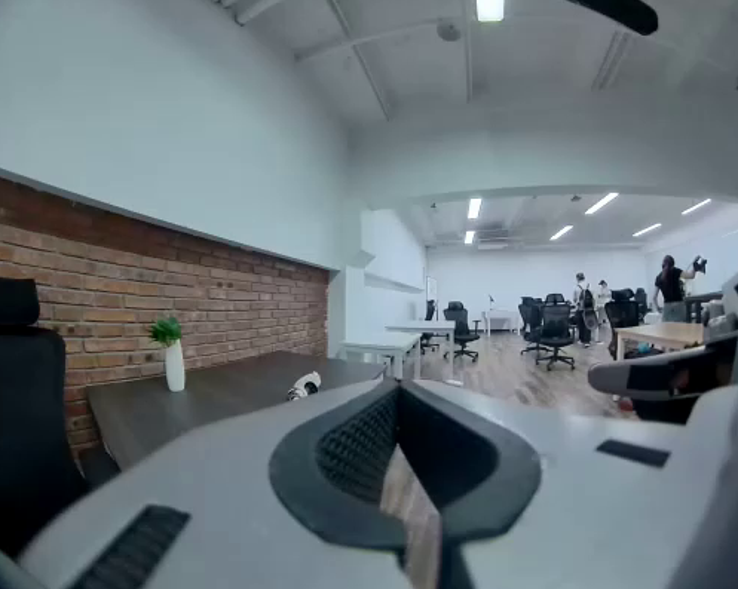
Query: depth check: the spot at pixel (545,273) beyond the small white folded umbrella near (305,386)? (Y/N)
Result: Y
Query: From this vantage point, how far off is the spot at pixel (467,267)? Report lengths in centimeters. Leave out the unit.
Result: 598.8
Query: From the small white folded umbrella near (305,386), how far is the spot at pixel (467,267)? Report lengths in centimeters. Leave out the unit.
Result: 607.5
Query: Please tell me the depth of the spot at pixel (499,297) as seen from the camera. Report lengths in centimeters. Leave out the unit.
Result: 566.1
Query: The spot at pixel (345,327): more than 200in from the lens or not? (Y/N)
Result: N
